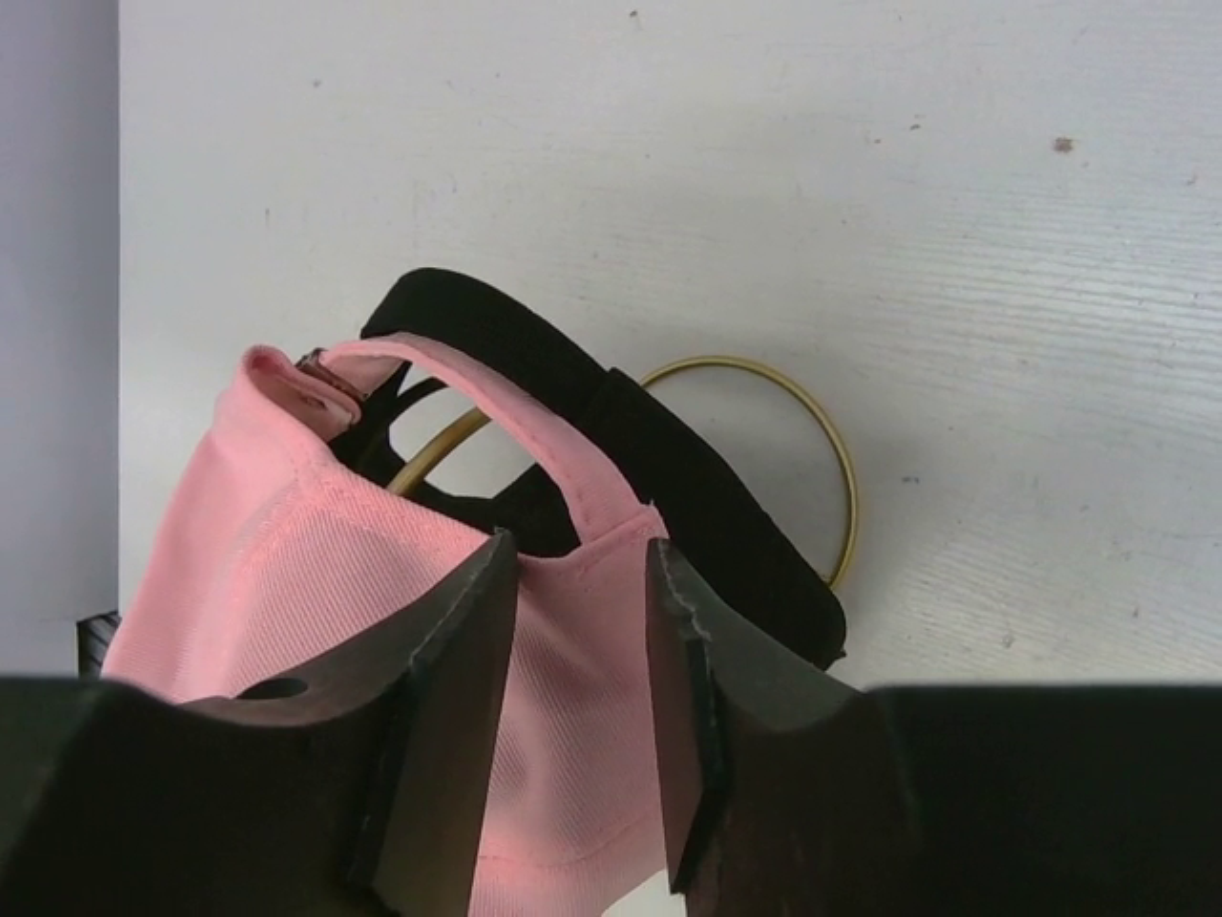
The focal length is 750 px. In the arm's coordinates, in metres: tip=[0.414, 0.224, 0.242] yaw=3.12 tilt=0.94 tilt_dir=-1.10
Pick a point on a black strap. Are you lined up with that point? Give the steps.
Black strap: at (722, 530)
Going straight down, the gripper lands at: (583, 551)
Error right in the picture ≈ 0.006 m
Error up in the picture ≈ -0.002 m
Picture right, in the arm's axes = (cos(yaw), sin(yaw)) = (cos(3.12), sin(3.12)) = (-1.000, 0.022)
Picture up, in the arm's axes = (-sin(yaw), cos(yaw)) = (-0.022, -1.000)
Move = error right × picture right + error up × picture up = 0.006 × (-1.000, 0.022) + (-0.002) × (-0.022, -1.000) = (-0.006, 0.002) m
Target = tip + move = (0.414, 0.224) + (-0.006, 0.002) = (0.408, 0.226) m
Distance to move = √((-0.006)² + 0.002²) = 0.006 m
Lined up (within 0.02 m)? 0.006 < 0.02, so yes
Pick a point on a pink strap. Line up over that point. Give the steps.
Pink strap: at (600, 497)
Going straight down, the gripper lands at: (583, 551)
Error right in the picture ≈ 0.000 m
Error up in the picture ≈ 0.011 m
Picture right, in the arm's axes = (cos(yaw), sin(yaw)) = (cos(3.12), sin(3.12)) = (-1.000, 0.022)
Picture up, in the arm's axes = (-sin(yaw), cos(yaw)) = (-0.022, -1.000)
Move = error right × picture right + error up × picture up = 0.000 × (-1.000, 0.022) + 0.011 × (-0.022, -1.000) = (0.000, -0.011) m
Target = tip + move = (0.414, 0.224) + (0.000, -0.011) = (0.414, 0.213) m
Distance to move = √(0.000² + (-0.011)²) = 0.011 m
Already lined up (within 0.02 m)? 0.011 < 0.02, so yes
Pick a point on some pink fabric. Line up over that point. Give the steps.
Pink fabric: at (281, 554)
Going straight down, the gripper lands at: (583, 551)
Error right in the picture ≈ -0.056 m
Error up in the picture ≈ -0.002 m
Picture right, in the arm's axes = (cos(yaw), sin(yaw)) = (cos(3.12), sin(3.12)) = (-1.000, 0.022)
Picture up, in the arm's axes = (-sin(yaw), cos(yaw)) = (-0.022, -1.000)
Move = error right × picture right + error up × picture up = -0.056 × (-1.000, 0.022) + (-0.002) × (-0.022, -1.000) = (0.056, 0.001) m
Target = tip + move = (0.414, 0.224) + (0.056, 0.001) = (0.470, 0.225) m
Distance to move = √(0.056² + 0.001²) = 0.056 m
Already lined up (within 0.02 m)? 0.056 ≥ 0.02, so no
